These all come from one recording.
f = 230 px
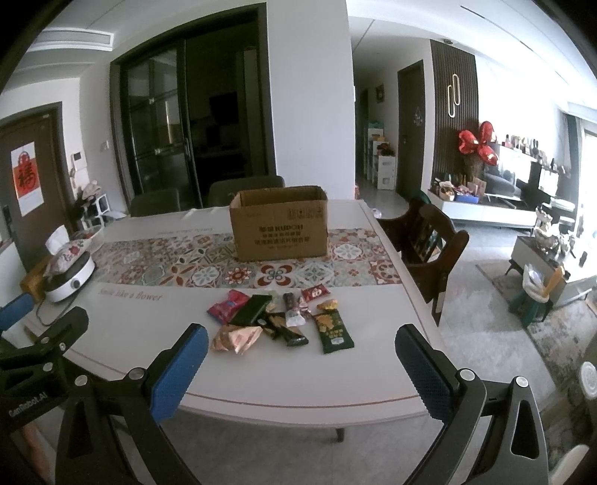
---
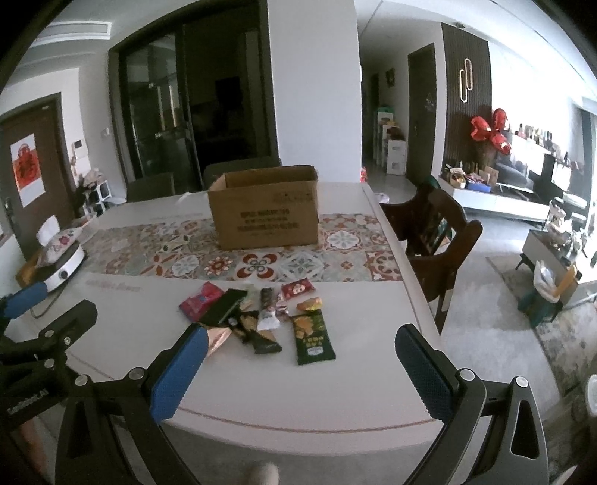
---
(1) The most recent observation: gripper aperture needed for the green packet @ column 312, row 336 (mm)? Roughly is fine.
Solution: 46 mm
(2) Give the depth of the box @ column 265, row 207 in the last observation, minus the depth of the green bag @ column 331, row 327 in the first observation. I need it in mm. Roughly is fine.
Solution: 81 mm
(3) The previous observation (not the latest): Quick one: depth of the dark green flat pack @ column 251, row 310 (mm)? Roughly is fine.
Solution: 403 mm
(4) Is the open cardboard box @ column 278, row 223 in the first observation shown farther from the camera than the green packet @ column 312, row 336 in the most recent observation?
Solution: yes
